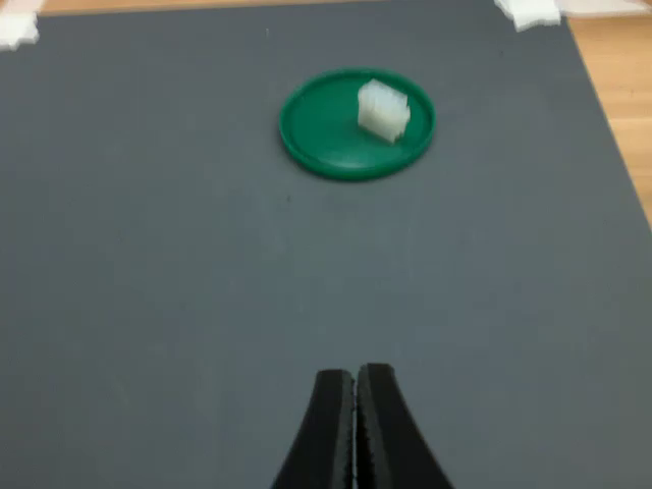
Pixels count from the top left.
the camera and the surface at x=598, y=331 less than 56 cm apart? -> Yes
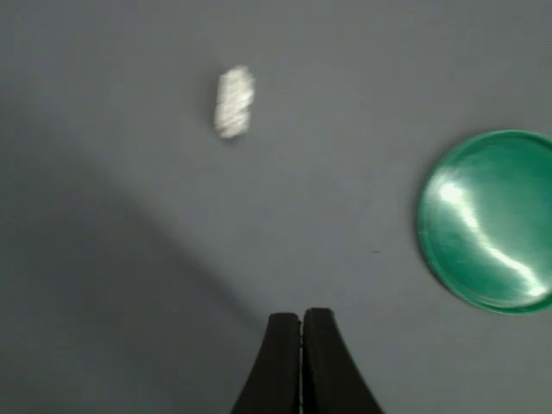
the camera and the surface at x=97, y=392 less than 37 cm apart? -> Yes
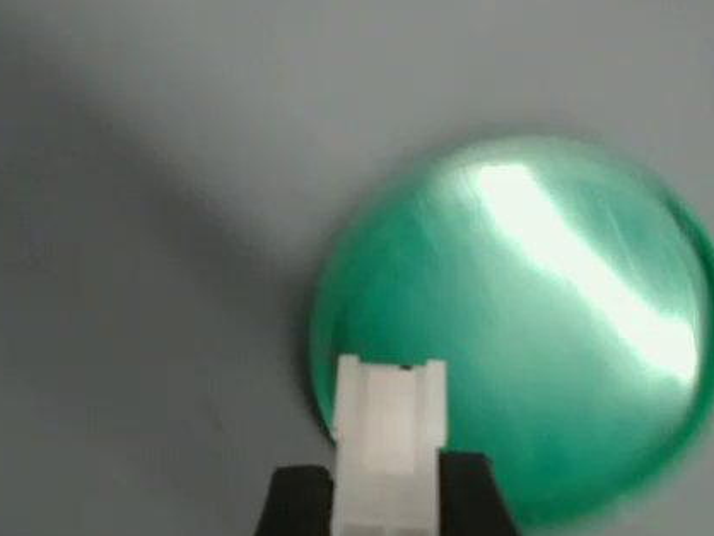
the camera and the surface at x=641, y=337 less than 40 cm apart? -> Yes
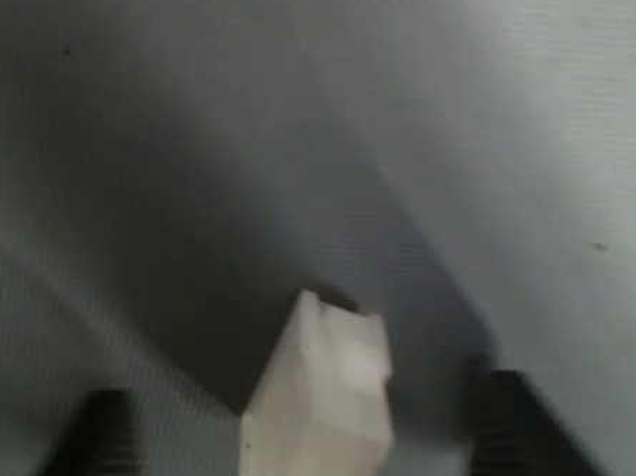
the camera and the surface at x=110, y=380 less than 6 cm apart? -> No
